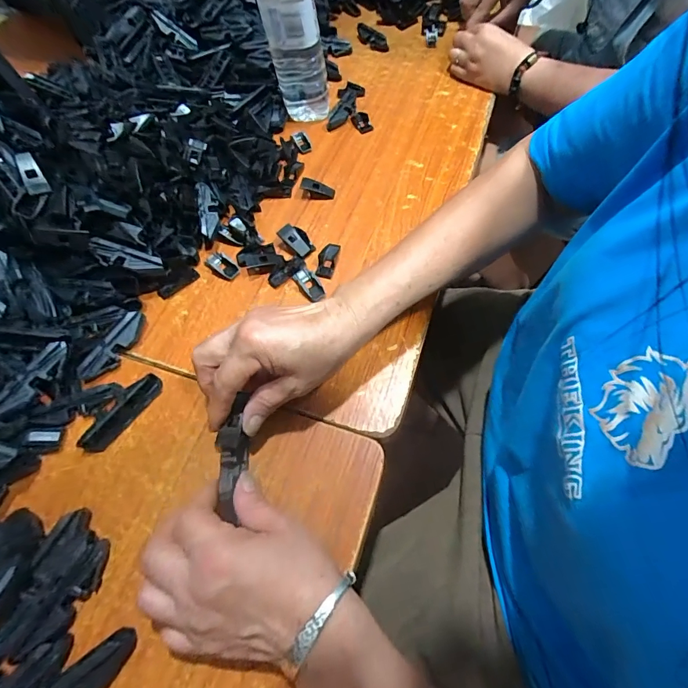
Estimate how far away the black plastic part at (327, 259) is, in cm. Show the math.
Opposite edges: (331, 243), (322, 278)
True size ≈ 3.9 cm
Apparent size = √((331 - 322)² + (278 - 243)²) = 36 px
Focal length ≈ 400 px
Distance = focal length · true size / apparent size = 400 · 3.9 / 36 = 43.3 cm
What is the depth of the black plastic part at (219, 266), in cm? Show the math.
Opposite edges: (210, 255), (234, 278)
True size ≈ 3.7 cm
Apparent size = √((234 - 210)² + (278 - 255)²) = 33 px
Distance = focal length · true size / apparent size = 400 · 3.7 / 33 = 44.8 cm
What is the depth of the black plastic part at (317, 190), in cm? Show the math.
Opposite edges: (300, 184), (334, 197)
True size ≈ 4.4 cm
Apparent size = √((334 - 300)² + (197 - 184)²) = 36 px
Distance = focal length · true size / apparent size = 400 · 4.4 / 36 = 48.9 cm
